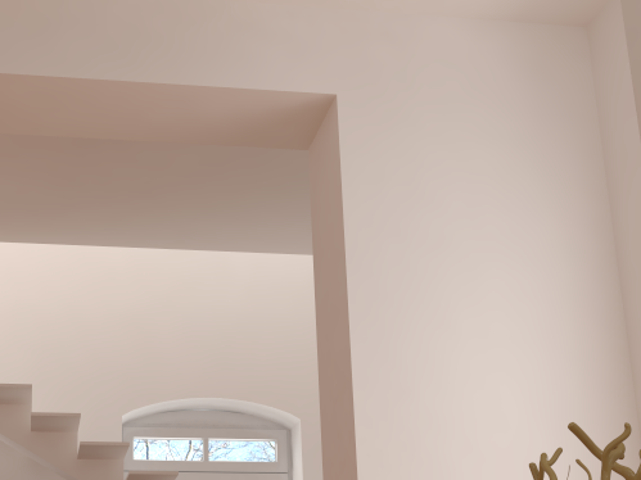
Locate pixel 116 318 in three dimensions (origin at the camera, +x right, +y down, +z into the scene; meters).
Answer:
(-1.49, 0.57, 8.21)

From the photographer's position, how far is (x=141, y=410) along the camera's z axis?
8.10 m

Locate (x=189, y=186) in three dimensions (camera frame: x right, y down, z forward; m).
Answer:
(-0.73, -0.30, 6.36)

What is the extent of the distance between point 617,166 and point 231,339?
4.17 metres

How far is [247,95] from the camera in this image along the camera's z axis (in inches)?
183

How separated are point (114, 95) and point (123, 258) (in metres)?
3.93

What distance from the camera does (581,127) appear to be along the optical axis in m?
4.91

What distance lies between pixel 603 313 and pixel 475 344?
56cm

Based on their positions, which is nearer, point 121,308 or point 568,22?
point 568,22

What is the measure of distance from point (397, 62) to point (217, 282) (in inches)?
157

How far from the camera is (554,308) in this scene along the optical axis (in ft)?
15.0

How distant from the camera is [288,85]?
466cm

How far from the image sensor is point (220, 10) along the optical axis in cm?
471

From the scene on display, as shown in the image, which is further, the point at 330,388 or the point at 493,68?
the point at 493,68

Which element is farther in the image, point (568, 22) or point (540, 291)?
point (568, 22)

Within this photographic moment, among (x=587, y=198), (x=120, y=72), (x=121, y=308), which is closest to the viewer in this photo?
(x=120, y=72)

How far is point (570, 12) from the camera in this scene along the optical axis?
4.99m

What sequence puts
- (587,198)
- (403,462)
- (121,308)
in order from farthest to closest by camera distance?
(121,308), (587,198), (403,462)

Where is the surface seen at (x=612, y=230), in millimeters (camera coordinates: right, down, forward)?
(1169, -32, 4756)

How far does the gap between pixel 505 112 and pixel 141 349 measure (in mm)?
4110

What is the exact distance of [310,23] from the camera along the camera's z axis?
4.79 meters

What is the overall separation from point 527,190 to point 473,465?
46.2 inches

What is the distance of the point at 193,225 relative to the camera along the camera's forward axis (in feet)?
22.5
